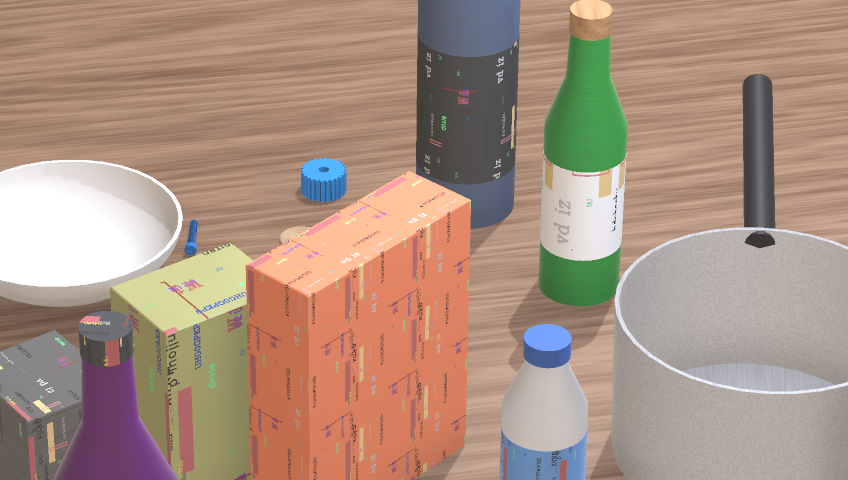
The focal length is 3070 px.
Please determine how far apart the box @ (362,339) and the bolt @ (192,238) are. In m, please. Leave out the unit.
0.38

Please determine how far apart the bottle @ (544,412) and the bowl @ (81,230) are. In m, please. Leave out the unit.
0.53

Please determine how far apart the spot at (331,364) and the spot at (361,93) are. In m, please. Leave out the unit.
0.60

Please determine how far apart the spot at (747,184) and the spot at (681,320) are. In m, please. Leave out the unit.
0.11

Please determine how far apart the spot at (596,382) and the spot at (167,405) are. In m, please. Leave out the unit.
0.35

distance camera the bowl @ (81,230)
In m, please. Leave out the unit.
2.33

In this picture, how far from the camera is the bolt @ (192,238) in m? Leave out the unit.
2.31

